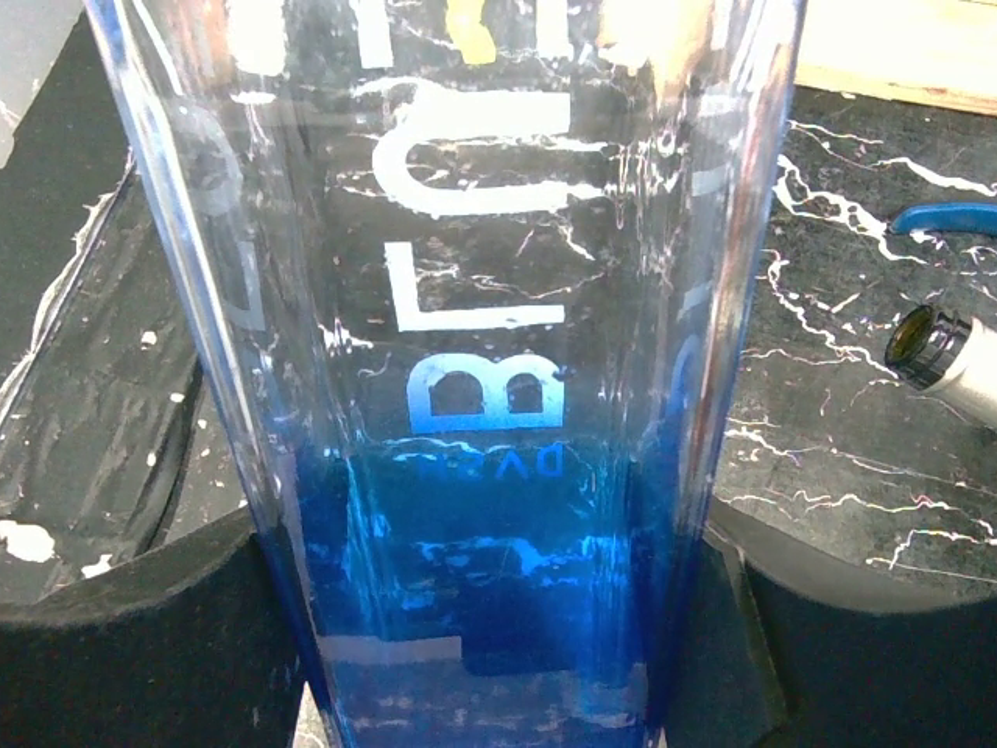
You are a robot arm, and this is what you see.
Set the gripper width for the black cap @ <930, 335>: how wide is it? approx. 2 cm
